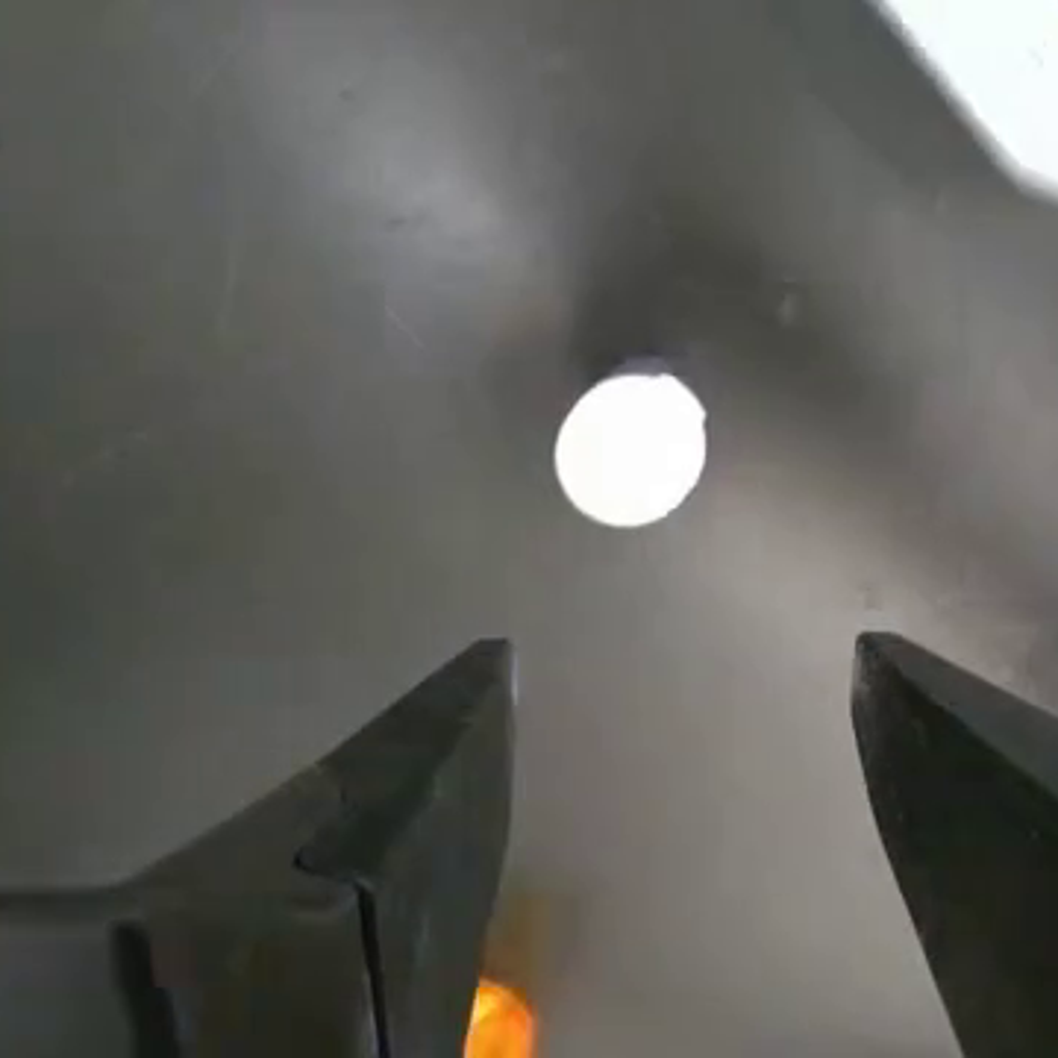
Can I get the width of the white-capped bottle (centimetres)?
3.1
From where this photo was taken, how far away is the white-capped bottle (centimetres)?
18.2
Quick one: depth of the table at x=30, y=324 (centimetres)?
25.1
